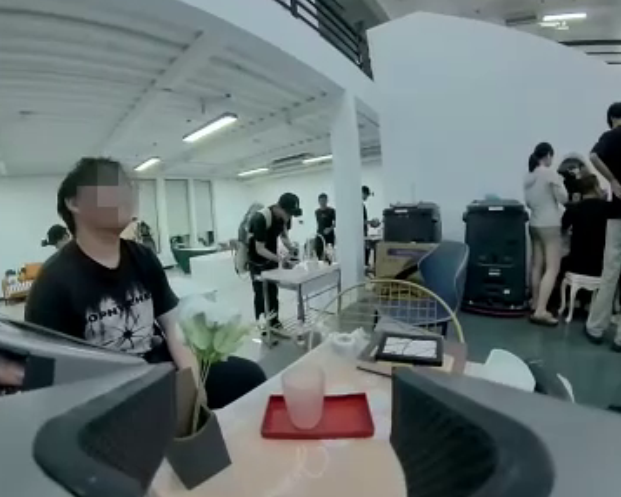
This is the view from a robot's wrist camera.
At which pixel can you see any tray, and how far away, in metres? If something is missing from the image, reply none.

<345, 421>, 0.43 m

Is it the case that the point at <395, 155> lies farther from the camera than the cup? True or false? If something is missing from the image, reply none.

true

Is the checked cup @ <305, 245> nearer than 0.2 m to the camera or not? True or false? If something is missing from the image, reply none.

none

